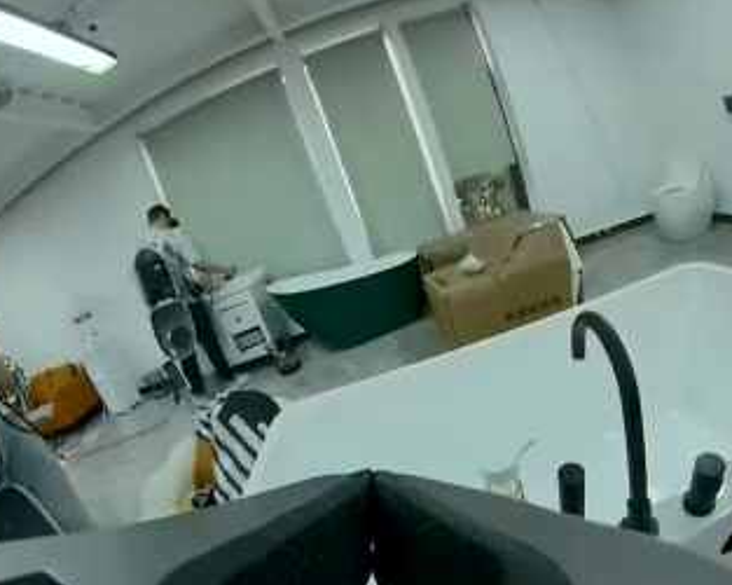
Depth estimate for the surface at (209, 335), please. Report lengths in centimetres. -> 290.7 centimetres.
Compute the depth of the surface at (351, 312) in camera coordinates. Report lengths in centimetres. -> 275.5 centimetres.
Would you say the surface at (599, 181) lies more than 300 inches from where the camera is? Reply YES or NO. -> NO.
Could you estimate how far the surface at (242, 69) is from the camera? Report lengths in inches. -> 116.1 inches.
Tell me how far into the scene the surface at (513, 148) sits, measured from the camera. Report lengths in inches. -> 123.2 inches.
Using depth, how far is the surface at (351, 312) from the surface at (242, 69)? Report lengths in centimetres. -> 249.4 centimetres.
